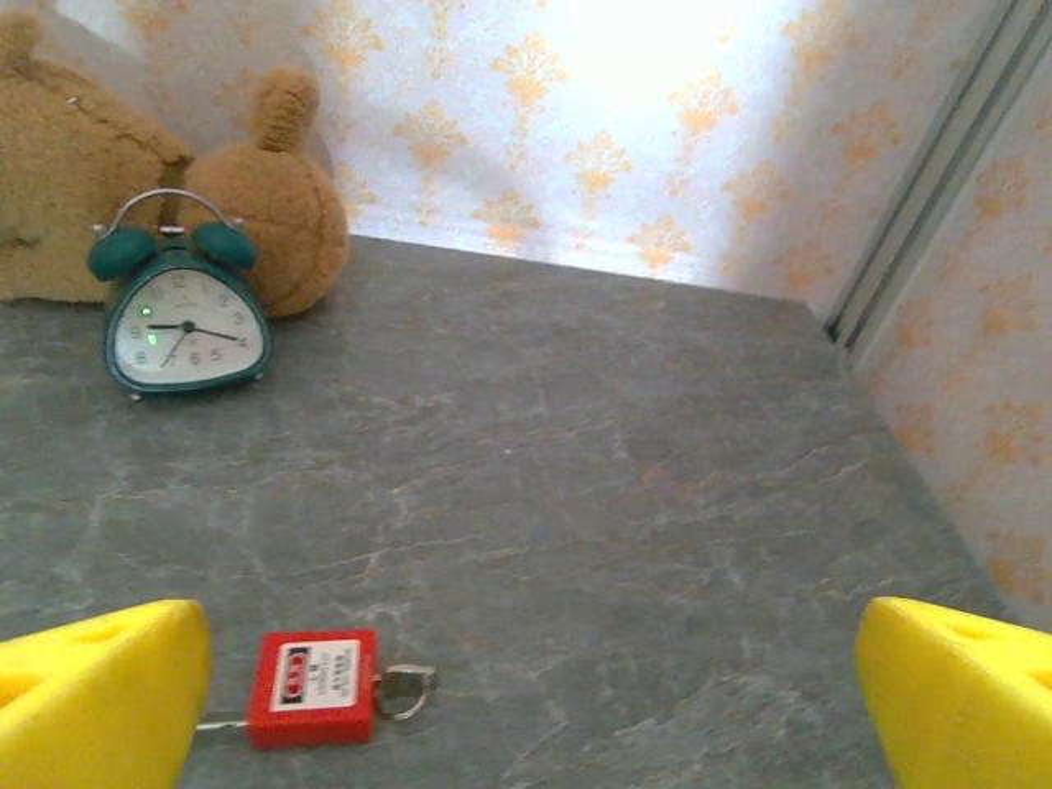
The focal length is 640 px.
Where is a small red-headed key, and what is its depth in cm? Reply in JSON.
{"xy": [319, 689], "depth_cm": 24.7}
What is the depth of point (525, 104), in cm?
51.4
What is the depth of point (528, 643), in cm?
30.0
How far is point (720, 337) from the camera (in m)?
0.548
